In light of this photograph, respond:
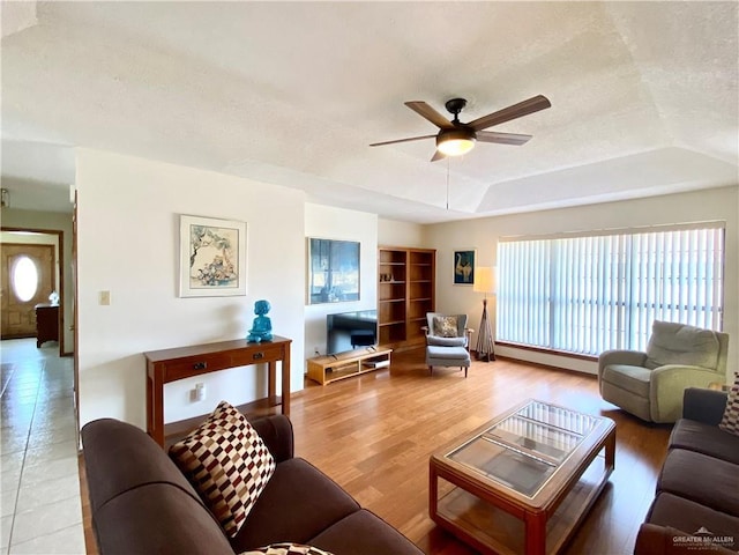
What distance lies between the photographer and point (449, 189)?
429 cm

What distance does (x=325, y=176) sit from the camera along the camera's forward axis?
3262 mm

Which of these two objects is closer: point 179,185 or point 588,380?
point 179,185

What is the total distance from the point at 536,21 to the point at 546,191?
10.3 ft

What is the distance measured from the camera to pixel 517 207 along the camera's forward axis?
15.6ft

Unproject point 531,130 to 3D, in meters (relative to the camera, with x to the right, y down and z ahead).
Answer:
(1.31, -1.19, 2.62)

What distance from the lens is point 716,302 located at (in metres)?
3.65

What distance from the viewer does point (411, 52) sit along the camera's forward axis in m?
1.71

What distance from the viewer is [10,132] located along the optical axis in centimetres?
221

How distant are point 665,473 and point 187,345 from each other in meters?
3.51

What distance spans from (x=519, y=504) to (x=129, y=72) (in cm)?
304

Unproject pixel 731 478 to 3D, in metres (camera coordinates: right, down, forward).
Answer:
(1.73, 0.96, 1.56)

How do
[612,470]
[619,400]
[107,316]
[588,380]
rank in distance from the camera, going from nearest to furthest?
[612,470], [107,316], [619,400], [588,380]

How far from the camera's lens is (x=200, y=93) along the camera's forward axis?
6.74 feet

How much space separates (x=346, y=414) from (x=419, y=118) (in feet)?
9.08

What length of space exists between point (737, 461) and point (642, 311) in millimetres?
2937

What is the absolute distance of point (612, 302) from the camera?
4.39 meters

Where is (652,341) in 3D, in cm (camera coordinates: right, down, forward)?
(308, 70, 354)

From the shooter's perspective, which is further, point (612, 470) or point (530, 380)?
point (530, 380)

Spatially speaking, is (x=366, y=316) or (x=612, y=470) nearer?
(x=612, y=470)

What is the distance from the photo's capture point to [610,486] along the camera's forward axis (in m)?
2.18

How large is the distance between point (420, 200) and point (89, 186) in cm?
336

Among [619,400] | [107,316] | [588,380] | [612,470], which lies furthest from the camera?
[588,380]
